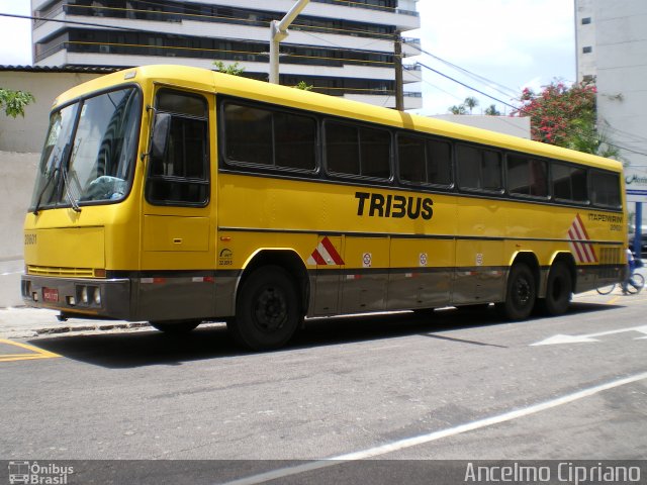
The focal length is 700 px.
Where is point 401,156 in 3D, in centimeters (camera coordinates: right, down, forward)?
(123, -136, 1092)

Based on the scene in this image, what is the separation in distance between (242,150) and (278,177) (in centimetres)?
65

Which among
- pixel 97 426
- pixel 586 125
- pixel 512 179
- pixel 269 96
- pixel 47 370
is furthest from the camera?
pixel 586 125

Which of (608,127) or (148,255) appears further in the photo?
(608,127)

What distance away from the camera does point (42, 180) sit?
884cm

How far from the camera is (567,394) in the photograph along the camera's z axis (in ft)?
22.9

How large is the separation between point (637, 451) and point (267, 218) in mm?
5107

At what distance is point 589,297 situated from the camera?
65.4ft

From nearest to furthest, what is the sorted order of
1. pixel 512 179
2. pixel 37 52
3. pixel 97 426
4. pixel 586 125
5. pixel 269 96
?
pixel 97 426
pixel 269 96
pixel 512 179
pixel 586 125
pixel 37 52

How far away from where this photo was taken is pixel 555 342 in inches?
408

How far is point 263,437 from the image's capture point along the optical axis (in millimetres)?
5273

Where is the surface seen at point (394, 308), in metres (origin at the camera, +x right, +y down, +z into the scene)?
(1.10, 1.02, 10.73)

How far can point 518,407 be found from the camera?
644 centimetres

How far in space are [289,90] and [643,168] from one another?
122 ft

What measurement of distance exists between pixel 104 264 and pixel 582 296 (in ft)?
53.8

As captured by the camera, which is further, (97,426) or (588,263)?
(588,263)

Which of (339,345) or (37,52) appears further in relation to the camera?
(37,52)

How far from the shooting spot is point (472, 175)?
12312 millimetres

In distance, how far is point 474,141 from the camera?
12.4 m

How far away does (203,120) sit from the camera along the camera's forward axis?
27.1 feet

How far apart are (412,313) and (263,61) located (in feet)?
152

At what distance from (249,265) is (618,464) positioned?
16.4 ft

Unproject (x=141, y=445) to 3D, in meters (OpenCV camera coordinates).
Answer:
(-1.30, 1.44, 4.96)
